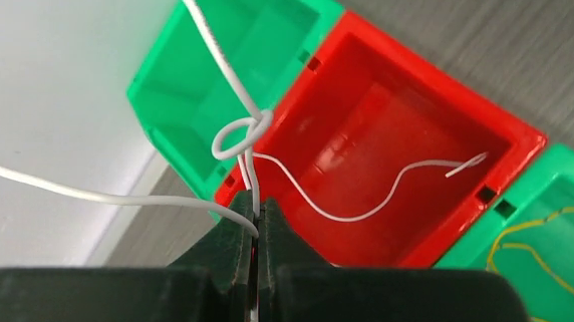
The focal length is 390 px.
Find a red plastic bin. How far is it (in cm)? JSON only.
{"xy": [369, 108], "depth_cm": 28.4}
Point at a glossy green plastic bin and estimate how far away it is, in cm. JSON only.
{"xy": [269, 20], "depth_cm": 33.5}
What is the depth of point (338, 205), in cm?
29.2
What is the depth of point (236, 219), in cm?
11.5
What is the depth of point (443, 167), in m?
0.257
